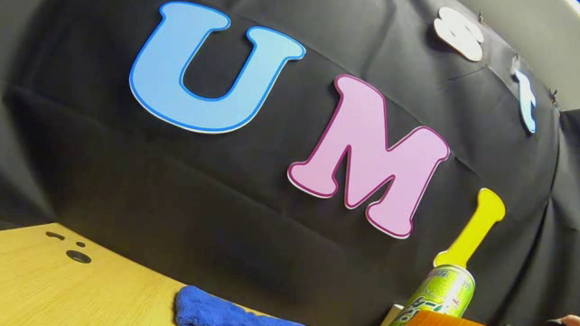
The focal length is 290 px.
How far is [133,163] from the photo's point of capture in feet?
1.881

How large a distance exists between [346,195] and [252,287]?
0.325 metres

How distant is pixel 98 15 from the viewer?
52.5 cm

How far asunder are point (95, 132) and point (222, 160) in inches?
11.82

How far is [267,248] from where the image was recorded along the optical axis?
0.622 metres

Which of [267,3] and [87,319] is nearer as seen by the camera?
[87,319]

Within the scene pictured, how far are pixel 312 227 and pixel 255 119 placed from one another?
0.295 m

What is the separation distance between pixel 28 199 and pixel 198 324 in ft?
1.795

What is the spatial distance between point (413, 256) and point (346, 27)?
70.0 centimetres

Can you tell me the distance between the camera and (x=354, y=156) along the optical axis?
2.191 feet

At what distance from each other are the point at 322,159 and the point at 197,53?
387 mm

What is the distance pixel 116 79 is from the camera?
546mm

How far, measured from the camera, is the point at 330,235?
0.646m

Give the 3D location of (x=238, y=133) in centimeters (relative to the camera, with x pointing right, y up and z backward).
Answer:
(-10.6, 7.4, -61.7)

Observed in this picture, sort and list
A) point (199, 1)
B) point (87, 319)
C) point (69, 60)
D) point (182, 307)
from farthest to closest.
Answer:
point (199, 1) > point (69, 60) > point (182, 307) > point (87, 319)

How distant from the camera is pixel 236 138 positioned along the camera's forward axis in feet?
2.019

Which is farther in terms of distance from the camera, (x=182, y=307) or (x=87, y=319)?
(x=182, y=307)

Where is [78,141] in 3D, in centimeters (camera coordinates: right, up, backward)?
(-46.6, 7.9, -53.4)

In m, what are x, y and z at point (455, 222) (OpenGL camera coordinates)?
(0.480, -0.161, -0.719)

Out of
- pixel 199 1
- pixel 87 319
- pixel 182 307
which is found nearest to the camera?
pixel 87 319

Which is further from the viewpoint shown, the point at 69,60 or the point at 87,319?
the point at 69,60

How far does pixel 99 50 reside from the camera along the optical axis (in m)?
0.531

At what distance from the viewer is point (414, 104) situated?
72.9 centimetres
